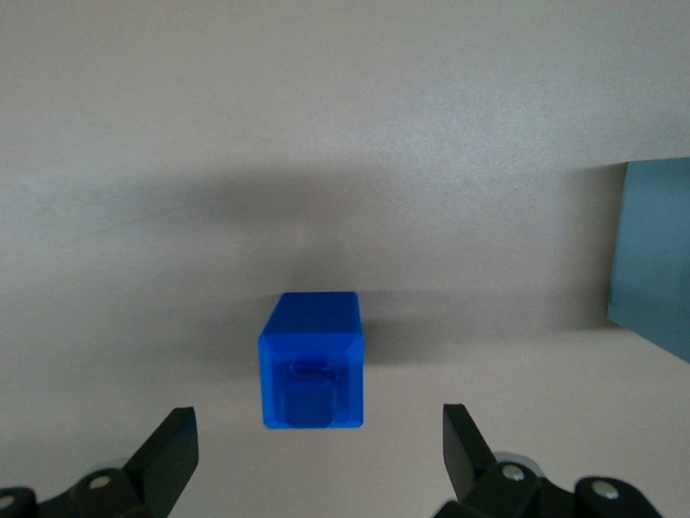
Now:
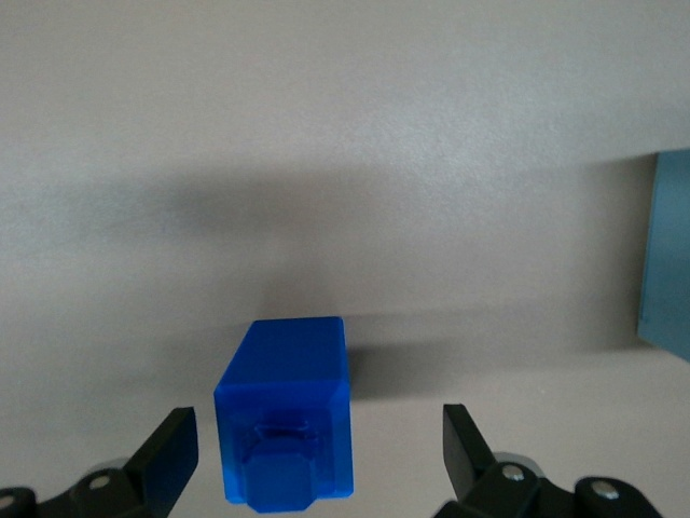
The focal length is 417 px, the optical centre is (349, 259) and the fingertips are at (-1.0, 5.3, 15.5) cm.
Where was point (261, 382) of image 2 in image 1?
[295, 333]
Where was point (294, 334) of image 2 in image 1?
[318, 303]
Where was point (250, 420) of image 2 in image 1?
[286, 360]
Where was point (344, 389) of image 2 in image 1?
[359, 340]
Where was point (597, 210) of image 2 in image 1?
[575, 210]
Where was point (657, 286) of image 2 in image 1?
[623, 276]
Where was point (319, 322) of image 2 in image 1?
[338, 295]
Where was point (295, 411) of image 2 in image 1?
[320, 355]
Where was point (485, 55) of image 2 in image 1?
[484, 77]
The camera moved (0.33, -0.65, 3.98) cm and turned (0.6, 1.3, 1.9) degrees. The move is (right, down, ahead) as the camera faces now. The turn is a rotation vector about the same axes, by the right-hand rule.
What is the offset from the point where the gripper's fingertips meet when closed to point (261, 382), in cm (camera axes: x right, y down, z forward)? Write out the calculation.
Same point in image 1: (295, 333)
Lens distortion: small
Corrected for the turn = (295, 333) rotated by (-0.6, -1.3, -1.9) degrees = (288, 340)
Shift in y = 340 - 382 = -42 px
Pixels from centre = 340 - 259 = 81 px
Depth = (focal length × move down - pixels from centre × move ahead) / shift = (417 × (-0.65) - 81 × 3.98) / (-42) = (-271.05 - 322.38) / (-42) = -593.43 / (-42) = 14.1 cm
Right of the camera = (x - centre x) × depth / focal length = (261 - 349) × 14.1 / 417 = -3.0 cm
Down from the camera = (y - centre y) × depth / focal length = (382 - 259) × 14.1 / 417 = 4.2 cm
Offset = (right, down, depth) - fingertips = (-3.0, 4.2, 14.1) - (-1.0, 5.3, 15.5) = (-2.0, -1.1, -1.4) cm
Would closing now pinch that exact spot? maybe
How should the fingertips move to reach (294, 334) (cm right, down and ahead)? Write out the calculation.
Same point in image 1: (318, 303)
Lens distortion: small
Corrected for the turn = (318, 303) rotated by (-0.6, -1.3, -1.9) degrees = (310, 309)
Shift in y = 309 - 334 = -25 px
Pixels from centre = 309 - 259 = 50 px
Depth = (focal length × move down - pixels from centre × move ahead) / shift = (417 × (-0.65) - 50 × 3.98) / (-25) = (-271.05 - 199) / (-25) = -470.05 / (-25) = 18.8 cm
Right of the camera = (x - centre x) × depth / focal length = (294 - 349) × 18.8 / 417 = -2.5 cm
Down from the camera = (y - centre y) × depth / focal length = (334 - 259) × 18.8 / 417 = 3.4 cm
Offset = (right, down, depth) - fingertips = (-2.5, 3.4, 18.8) - (-1.0, 5.3, 15.5) = (-1.5, -1.9, 3.3) cm
Would closing now pinch that exact spot? no
